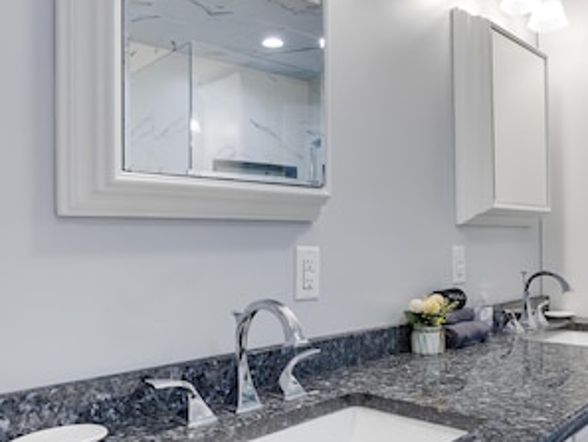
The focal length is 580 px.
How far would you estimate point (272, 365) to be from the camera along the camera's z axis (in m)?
1.24

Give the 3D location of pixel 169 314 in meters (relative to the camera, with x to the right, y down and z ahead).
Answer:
(-0.23, 0.18, 1.11)

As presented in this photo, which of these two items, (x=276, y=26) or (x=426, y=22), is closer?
(x=276, y=26)

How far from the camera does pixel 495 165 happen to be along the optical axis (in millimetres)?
1843

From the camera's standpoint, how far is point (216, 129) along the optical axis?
116cm

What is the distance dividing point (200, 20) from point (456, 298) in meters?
1.08

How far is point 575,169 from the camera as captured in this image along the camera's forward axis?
2.28m

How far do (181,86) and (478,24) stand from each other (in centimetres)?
119

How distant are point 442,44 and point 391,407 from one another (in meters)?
1.21

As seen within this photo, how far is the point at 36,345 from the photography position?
954 mm

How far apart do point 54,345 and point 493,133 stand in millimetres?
1459

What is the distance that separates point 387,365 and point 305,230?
0.40 m

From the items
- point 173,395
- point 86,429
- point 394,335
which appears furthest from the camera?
point 394,335

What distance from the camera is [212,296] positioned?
1179mm

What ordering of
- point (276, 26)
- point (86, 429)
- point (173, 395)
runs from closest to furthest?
point (86, 429) → point (173, 395) → point (276, 26)

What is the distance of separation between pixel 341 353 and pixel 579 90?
63.5 inches

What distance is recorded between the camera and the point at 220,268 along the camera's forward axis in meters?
1.20

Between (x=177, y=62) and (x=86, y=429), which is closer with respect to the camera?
(x=86, y=429)

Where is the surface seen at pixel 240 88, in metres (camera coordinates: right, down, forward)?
(-0.10, -0.27, 1.21)

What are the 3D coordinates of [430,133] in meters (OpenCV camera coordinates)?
(0.42, -0.27, 1.75)

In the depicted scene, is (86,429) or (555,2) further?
(555,2)

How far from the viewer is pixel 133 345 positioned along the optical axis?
106 cm

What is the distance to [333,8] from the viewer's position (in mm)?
1468
